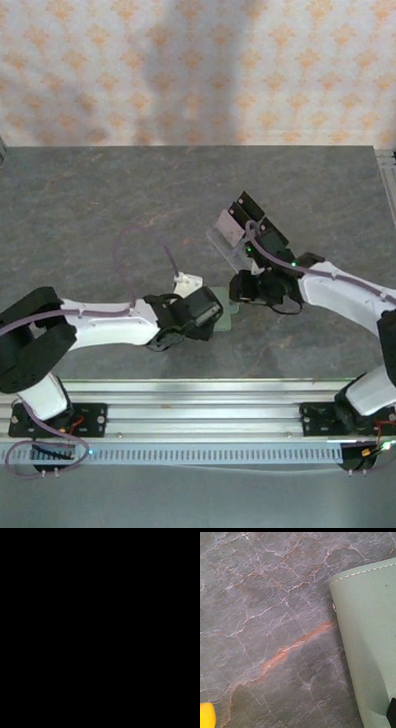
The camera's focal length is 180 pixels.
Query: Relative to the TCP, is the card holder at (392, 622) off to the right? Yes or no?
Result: yes
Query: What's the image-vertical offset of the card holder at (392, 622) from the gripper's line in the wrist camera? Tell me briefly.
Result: Looks like 4.0 centimeters up.
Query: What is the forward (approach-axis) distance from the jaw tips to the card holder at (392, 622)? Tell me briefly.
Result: About 1.9 centimeters, forward only.
